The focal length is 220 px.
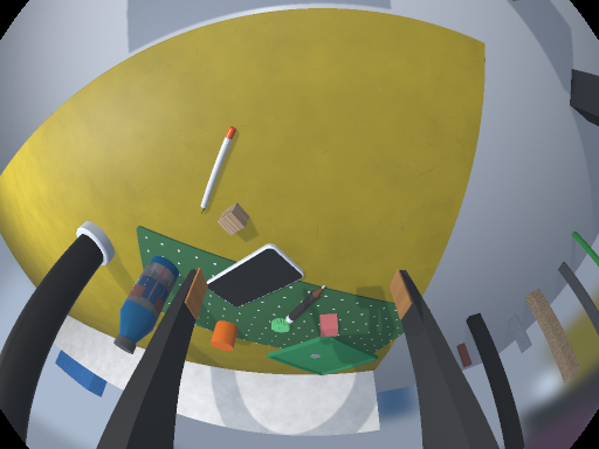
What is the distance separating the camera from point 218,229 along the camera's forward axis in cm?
26.0

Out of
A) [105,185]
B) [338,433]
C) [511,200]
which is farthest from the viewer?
[511,200]

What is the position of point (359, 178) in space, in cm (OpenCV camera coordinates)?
(6.2, -4.8, 21.6)

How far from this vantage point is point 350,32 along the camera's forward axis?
134 millimetres

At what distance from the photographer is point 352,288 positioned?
31.6 centimetres

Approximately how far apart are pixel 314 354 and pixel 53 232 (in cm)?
72.1

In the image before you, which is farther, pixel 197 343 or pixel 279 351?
pixel 197 343

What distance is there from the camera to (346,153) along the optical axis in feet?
0.662

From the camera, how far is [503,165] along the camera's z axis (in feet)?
2.474

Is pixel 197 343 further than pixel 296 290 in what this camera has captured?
Yes

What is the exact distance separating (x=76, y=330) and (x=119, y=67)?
143.1 cm

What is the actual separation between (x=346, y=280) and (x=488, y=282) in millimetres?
1825

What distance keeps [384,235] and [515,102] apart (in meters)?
1.153

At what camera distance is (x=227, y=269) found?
0.290 metres

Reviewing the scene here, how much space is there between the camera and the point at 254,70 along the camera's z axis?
0.158 meters

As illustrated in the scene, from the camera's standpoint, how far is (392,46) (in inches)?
5.39

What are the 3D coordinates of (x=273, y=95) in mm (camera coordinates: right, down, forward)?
(-24, -116, 171)
